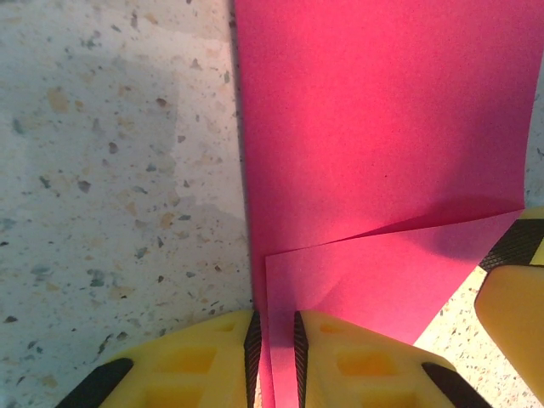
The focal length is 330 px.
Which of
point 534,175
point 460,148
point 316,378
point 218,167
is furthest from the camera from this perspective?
point 534,175

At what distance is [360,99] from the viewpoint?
8.4 cm

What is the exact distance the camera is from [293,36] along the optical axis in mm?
75

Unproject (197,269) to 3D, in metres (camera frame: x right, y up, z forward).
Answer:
(-0.019, -0.016, 0.082)

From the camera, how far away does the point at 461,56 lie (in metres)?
0.093

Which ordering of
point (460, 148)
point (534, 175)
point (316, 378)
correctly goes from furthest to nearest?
point (534, 175)
point (460, 148)
point (316, 378)

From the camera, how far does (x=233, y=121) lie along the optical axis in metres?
0.078

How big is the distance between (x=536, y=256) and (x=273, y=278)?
93 millimetres

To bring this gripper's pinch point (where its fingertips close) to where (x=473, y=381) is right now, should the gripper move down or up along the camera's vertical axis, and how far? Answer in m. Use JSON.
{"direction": "down", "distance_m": 0.051}

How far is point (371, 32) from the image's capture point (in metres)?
0.080

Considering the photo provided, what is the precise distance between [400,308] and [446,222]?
3.2 centimetres

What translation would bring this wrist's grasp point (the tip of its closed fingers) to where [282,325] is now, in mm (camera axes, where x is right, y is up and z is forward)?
(2, -1, 1)

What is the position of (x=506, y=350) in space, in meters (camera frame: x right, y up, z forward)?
(0.054, -0.034, 0.076)

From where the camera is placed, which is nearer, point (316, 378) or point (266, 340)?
point (316, 378)

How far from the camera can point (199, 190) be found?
7.8 centimetres

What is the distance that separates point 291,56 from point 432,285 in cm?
8.6

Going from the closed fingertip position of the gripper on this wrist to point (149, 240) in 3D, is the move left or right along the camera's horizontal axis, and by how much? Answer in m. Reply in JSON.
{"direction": "left", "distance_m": 0.029}

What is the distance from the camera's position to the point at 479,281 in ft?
0.454

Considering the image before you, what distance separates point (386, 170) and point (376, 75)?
2.6cm

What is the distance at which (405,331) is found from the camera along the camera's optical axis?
0.371ft

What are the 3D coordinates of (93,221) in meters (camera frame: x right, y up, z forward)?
(-0.038, -0.004, 0.070)

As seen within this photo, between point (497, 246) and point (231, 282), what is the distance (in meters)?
0.096

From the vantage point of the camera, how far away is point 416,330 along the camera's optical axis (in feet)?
0.379

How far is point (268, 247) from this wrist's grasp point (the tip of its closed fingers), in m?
0.023

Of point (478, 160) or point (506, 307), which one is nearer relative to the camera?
point (506, 307)
